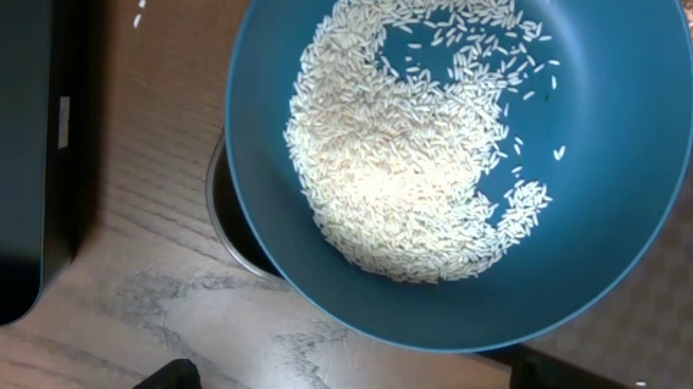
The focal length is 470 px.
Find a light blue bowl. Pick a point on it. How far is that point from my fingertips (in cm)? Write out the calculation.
Where the fingertips would meet: at (353, 382), depth ≈ 9.5 cm
Light blue bowl: at (618, 113), depth ≈ 22.7 cm
Forward = object depth - fingertip depth = 22.7 - 9.5 = 13.2 cm
Right of the fingertips ≈ 12.8 cm
Down from the fingertips ≈ -8.5 cm
Straight-line distance = √(forward² + right² + down²) = √(13.2² + 12.8² + (-8.5)²) = 20.3 cm
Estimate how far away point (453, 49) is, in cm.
22.9
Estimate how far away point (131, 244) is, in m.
0.242
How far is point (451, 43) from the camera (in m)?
0.228
